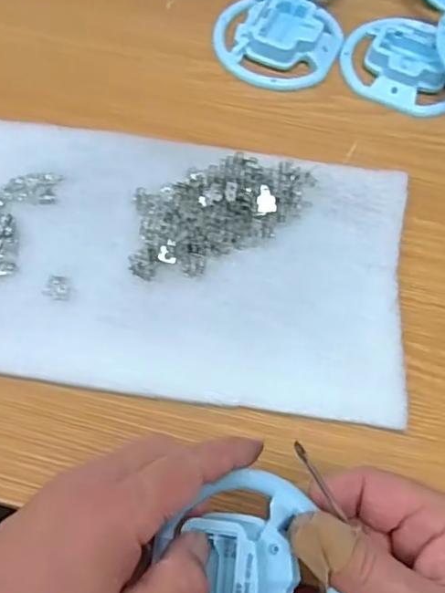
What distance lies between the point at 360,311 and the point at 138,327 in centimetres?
13.8

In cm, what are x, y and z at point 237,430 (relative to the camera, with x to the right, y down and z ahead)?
(0.8, 7.8, 34.4)

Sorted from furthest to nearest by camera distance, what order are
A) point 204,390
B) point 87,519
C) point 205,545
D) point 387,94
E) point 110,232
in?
point 387,94 → point 110,232 → point 204,390 → point 205,545 → point 87,519

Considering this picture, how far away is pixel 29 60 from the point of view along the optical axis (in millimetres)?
481

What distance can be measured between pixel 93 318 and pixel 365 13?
0.362 meters

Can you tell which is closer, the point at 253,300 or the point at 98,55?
the point at 253,300

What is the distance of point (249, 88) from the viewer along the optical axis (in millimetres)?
471

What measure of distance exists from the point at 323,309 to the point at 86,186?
180mm

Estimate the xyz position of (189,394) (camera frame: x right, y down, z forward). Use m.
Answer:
(-0.019, 0.058, 0.348)

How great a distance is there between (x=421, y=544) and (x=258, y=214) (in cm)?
23.3

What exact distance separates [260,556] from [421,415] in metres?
0.155

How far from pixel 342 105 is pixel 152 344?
248mm

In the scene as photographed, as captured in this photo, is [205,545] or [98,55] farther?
[98,55]

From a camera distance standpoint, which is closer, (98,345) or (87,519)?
(87,519)

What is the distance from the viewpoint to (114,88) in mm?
466

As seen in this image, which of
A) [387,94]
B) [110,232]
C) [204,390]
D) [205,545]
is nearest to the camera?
[205,545]

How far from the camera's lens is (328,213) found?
16.04 inches

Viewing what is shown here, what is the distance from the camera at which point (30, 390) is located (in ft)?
1.133

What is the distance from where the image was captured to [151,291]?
1.231 feet

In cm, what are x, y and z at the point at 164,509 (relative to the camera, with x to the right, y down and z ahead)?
(-2.4, 8.6, 23.7)

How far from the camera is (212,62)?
485 mm

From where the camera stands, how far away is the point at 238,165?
0.417 m

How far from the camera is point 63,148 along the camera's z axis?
424 mm
